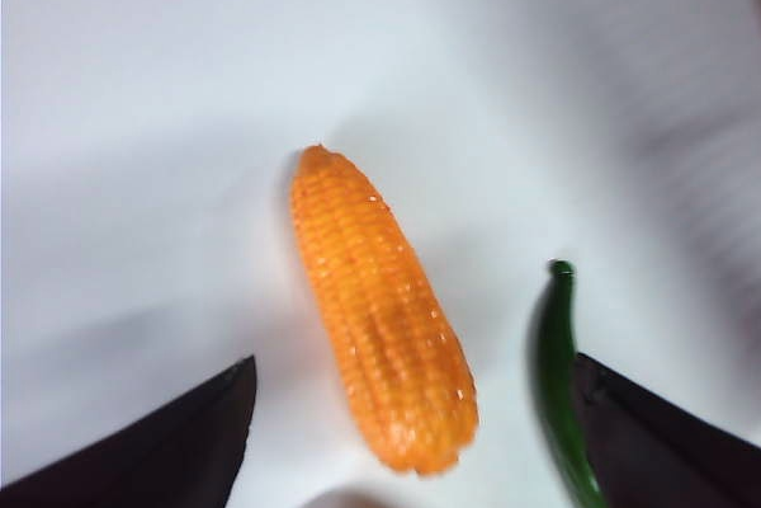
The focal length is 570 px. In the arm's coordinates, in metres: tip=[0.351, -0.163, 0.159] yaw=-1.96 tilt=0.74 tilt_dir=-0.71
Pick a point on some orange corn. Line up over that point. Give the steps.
Orange corn: at (407, 379)
Spot straight below the gripper: (355, 406)
Error right in the image ≈ 0.015 m
Error up in the image ≈ 0.008 m
Image right, in the arm's axes = (cos(yaw), sin(yaw)) = (cos(-1.96), sin(-1.96)) = (-0.379, -0.925)
Image up, in the arm's axes = (-sin(yaw), cos(yaw)) = (0.925, -0.379)
Move = error right × image right + error up × image up = 0.015 × (-0.379, -0.925) + 0.008 × (0.925, -0.379) = (0.002, -0.017) m
Target = tip + move = (0.351, -0.163) + (0.002, -0.017) = (0.353, -0.180) m
Length of the move = √(0.002² + (-0.017)²) = 0.017 m
Lined up already (within 0.02 m)? 0.017 < 0.02, so yes
